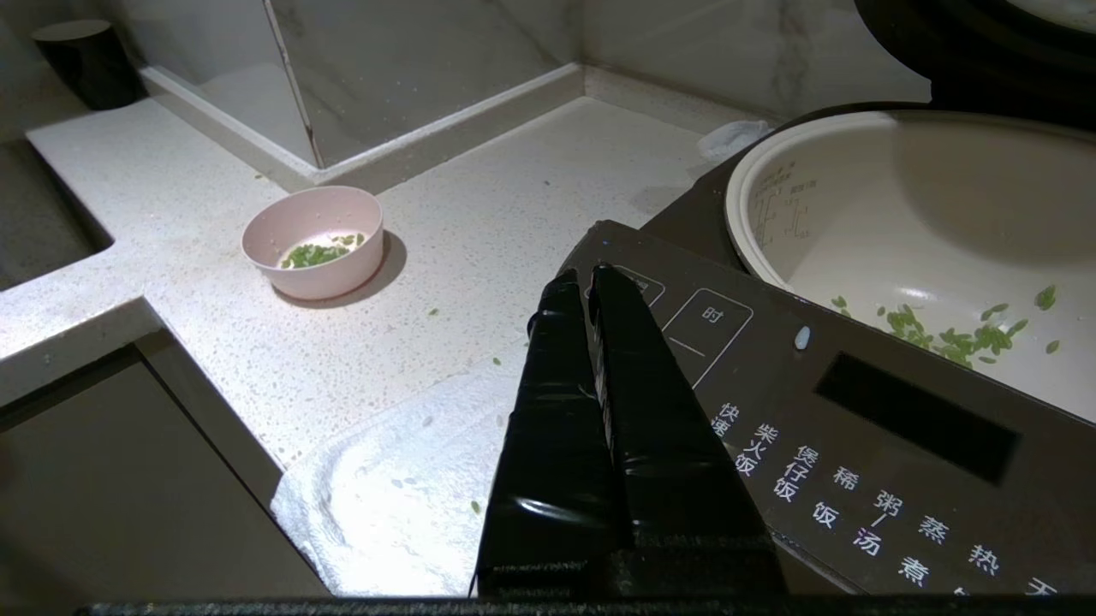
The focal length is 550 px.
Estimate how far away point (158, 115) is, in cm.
75.3
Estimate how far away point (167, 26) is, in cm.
63.7
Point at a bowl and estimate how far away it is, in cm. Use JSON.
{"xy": [325, 215], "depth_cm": 52.0}
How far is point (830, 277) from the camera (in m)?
0.360
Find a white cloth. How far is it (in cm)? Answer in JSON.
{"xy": [371, 506], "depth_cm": 32.7}
